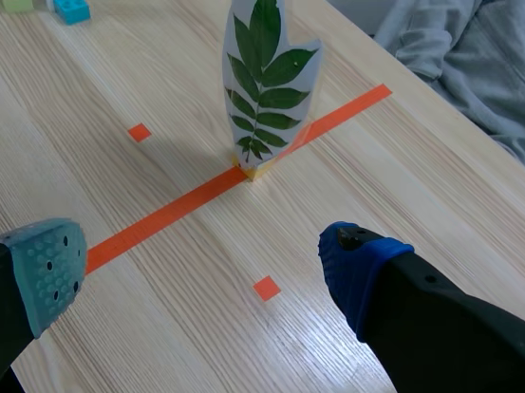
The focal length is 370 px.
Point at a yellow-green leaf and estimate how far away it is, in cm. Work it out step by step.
Position in the image: (285, 68)
Edge pixels: (278, 56), (297, 75)
Size in the image = √((297 − 278)² + (75 − 56)²) = 27 px
Physical size ≈ 1.9 cm
Distance from the camera = focal length × physical size / size in the image = 370 × 1.9 / 27 = 26.0 cm
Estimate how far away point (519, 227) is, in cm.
43.4
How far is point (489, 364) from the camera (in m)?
0.065
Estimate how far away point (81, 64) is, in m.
0.440
